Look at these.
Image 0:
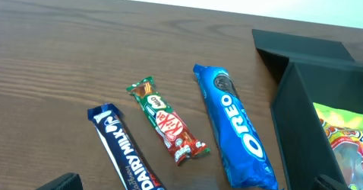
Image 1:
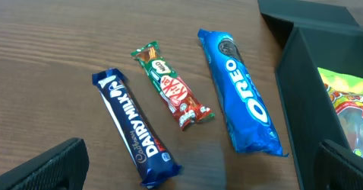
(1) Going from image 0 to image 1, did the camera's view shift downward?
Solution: yes
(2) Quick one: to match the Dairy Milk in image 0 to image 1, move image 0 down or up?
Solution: up
